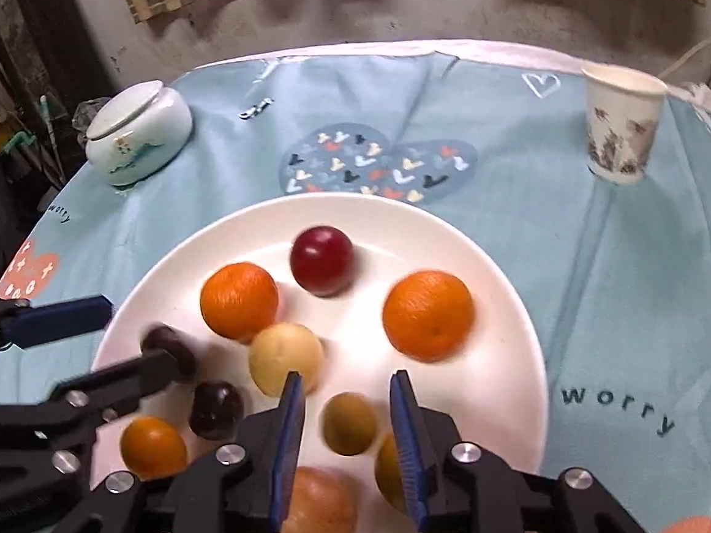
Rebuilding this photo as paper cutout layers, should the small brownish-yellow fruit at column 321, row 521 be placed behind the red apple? no
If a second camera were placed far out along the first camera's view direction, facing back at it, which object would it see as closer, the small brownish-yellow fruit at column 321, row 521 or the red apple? the red apple
